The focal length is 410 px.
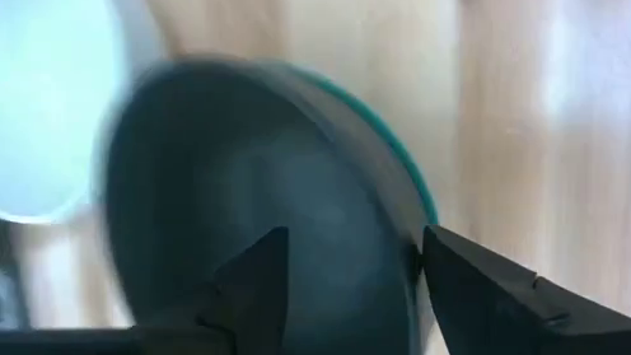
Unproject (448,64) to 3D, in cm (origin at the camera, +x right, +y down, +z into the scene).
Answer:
(6.4, -5.5, 19.9)

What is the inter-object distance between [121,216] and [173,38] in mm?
125

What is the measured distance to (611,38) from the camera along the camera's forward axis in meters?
0.176

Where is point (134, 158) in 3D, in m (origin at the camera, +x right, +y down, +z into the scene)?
(-0.072, -0.008, 0.163)

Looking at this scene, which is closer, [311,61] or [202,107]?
[202,107]

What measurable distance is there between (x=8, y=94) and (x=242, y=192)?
0.172 m

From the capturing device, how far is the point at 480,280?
7.7 centimetres

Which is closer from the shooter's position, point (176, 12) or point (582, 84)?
point (582, 84)

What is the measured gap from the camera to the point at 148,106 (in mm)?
153

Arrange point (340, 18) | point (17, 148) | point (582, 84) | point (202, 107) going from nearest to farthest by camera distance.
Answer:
point (202, 107) → point (582, 84) → point (340, 18) → point (17, 148)

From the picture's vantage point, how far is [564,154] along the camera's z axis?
19.0 cm

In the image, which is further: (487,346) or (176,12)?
(176,12)

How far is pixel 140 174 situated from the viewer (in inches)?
6.57

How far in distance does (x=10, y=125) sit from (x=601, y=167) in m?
0.316

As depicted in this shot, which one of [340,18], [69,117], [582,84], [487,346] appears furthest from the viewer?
[69,117]

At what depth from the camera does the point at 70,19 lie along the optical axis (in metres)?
0.249

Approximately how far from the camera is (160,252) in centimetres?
17.8

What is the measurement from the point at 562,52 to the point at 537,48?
0.035ft

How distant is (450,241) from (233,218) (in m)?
0.110

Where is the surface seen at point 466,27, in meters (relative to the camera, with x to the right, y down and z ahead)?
(0.071, -0.071, 0.193)

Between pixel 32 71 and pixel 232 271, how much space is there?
24.8 cm

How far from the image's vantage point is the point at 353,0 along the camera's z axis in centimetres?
20.8

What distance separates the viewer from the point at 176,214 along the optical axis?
17.8cm
